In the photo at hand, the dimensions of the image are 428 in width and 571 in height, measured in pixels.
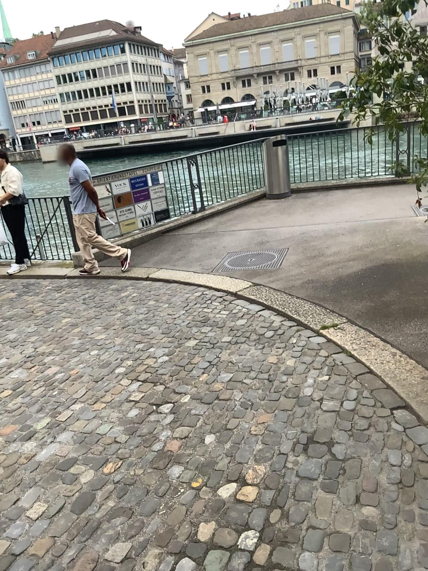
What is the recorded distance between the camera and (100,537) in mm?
2018

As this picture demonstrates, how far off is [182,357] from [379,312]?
166 cm

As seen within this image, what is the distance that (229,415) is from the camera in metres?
2.81

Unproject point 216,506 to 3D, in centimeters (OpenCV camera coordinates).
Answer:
(1, 101, 211)

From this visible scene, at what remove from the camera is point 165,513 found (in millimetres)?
2109

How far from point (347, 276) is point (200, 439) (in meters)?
2.75

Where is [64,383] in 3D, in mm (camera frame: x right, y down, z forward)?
(-1080, 759, 3455)

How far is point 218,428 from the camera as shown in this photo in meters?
2.69

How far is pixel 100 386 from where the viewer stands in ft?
11.0

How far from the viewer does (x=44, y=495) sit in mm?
2318

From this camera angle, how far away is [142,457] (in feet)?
8.25

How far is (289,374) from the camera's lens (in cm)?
319

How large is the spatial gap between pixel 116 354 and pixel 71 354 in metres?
0.41

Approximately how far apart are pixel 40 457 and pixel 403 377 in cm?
220

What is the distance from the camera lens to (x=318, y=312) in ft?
13.7

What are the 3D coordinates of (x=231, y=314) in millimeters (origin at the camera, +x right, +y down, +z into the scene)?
(178, 334, 4496)
